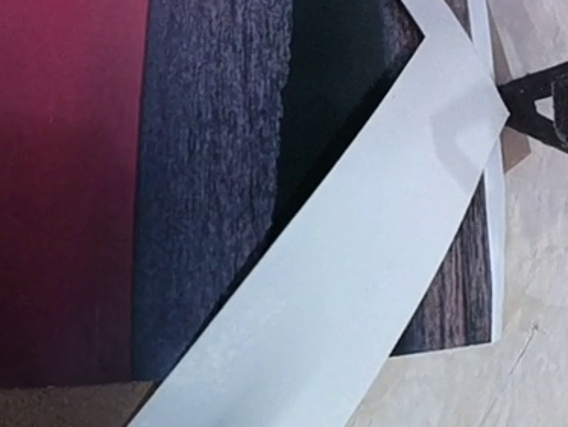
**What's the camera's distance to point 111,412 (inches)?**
3.9

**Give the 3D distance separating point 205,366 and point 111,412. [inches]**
1.0

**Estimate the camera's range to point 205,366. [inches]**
4.5

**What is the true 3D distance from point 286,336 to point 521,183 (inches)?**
5.9

